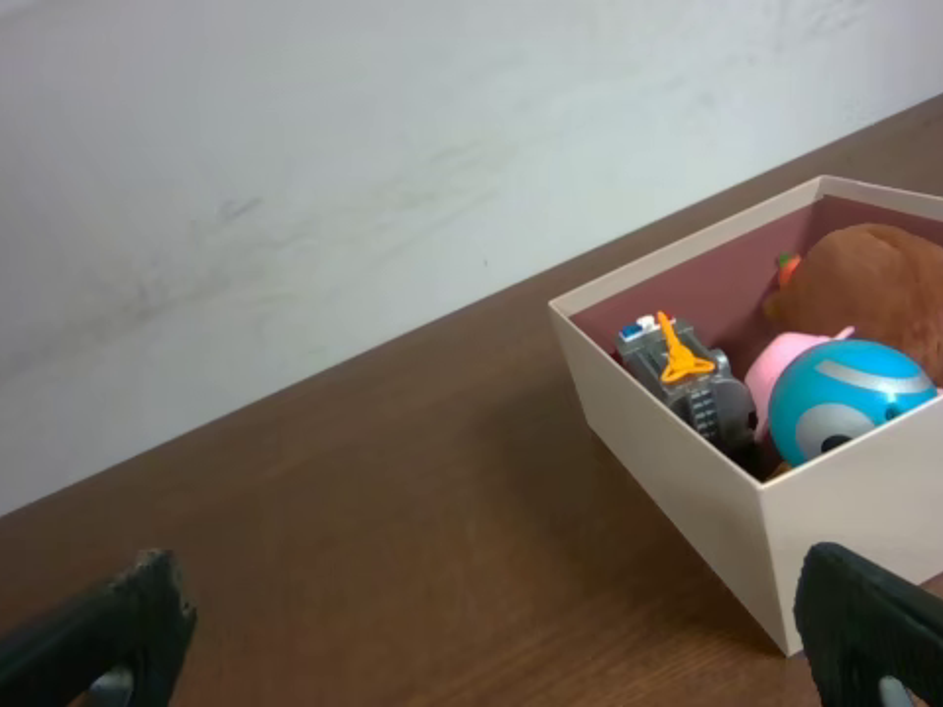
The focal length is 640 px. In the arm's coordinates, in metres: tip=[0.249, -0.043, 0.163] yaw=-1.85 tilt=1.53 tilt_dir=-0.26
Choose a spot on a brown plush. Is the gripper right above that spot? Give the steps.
Brown plush: pixel (879, 283)
Where the gripper would land: below the picture
Gap right in the picture ≈ 0.158 m
Gap up in the picture ≈ 0.216 m
Picture right, in the arm's axes = (cos(yaw), sin(yaw)) = (cos(-1.85), sin(-1.85)) = (-0.276, -0.961)
Picture up, in the arm's axes = (-sin(yaw), cos(yaw)) = (0.961, -0.276)
Move = gap right × picture right + gap up × picture up = 0.158 × (-0.276, -0.961) + 0.216 × (0.961, -0.276) = (0.164, -0.211) m
New position = tip + move = (0.249, -0.043) + (0.164, -0.211) = (0.413, -0.254) m
Distance to move = √(0.164² + (-0.211)²) = 0.267 m
Lined up (within 0.02 m)? 0.267 ≥ 0.02, so no
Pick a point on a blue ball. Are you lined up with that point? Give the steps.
Blue ball: pixel (853, 383)
Where the gripper would land: below the picture
Gap right in the picture ≈ 0.110 m
Gap up in the picture ≈ 0.141 m
Picture right, in the arm's axes = (cos(yaw), sin(yaw)) = (cos(-1.85), sin(-1.85)) = (-0.276, -0.961)
Picture up, in the arm's axes = (-sin(yaw), cos(yaw)) = (0.961, -0.276)
Move = gap right × picture right + gap up × picture up = 0.110 × (-0.276, -0.961) + 0.141 × (0.961, -0.276) = (0.105, -0.145) m
New position = tip + move = (0.249, -0.043) + (0.105, -0.145) = (0.354, -0.188) m
Distance to move = √(0.105² + (-0.145)²) = 0.179 m
Lined up (within 0.02 m)? 0.179 ≥ 0.02, so no
